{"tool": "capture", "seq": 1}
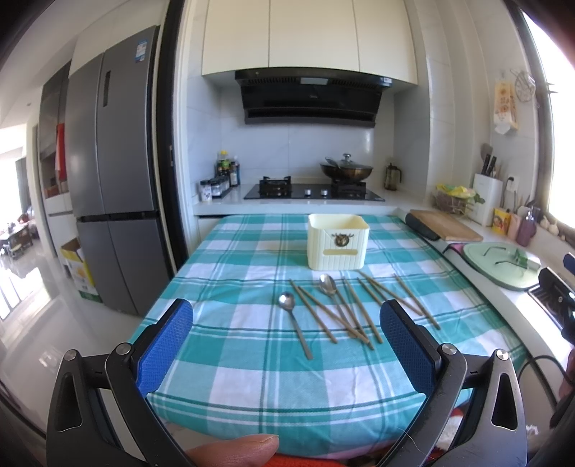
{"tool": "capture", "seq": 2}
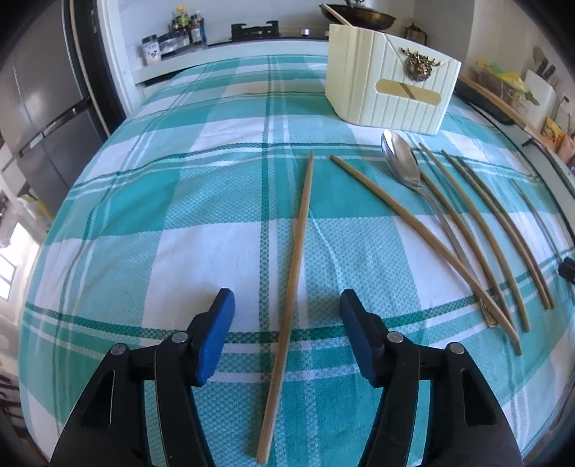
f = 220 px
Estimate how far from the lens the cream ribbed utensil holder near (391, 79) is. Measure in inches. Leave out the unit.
7.1
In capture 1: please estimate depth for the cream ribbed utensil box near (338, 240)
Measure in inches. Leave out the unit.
22.4
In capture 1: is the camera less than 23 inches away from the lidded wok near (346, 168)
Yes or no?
No
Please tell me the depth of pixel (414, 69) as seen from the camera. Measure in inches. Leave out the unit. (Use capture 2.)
6.4
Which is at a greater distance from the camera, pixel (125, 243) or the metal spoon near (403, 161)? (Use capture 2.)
metal spoon near (403, 161)
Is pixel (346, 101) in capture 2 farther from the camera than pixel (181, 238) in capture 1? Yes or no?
No
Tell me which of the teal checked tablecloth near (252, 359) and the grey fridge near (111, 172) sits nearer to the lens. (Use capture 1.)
teal checked tablecloth
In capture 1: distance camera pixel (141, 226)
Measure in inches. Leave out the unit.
40.2
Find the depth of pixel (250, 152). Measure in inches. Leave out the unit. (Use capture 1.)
58.1
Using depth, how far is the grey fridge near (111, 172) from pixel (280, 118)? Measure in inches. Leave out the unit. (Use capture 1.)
42.7
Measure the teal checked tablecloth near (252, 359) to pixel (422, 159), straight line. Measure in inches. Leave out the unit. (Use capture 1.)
50.9
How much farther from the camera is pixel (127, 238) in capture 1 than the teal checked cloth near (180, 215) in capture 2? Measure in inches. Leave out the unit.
35.2
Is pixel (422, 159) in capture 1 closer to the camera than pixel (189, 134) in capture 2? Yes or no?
No
